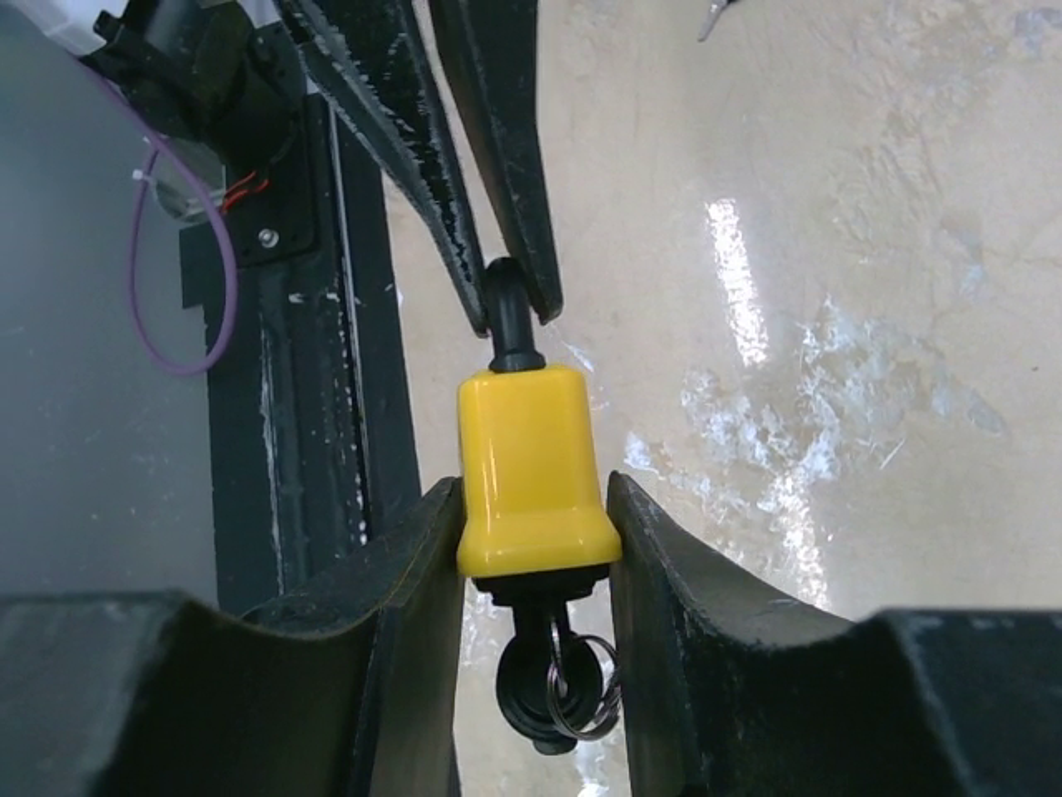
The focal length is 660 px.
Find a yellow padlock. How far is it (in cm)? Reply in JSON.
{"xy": [533, 493], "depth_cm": 10.8}
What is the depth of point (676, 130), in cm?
42.4
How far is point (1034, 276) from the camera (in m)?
0.357
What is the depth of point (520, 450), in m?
0.110
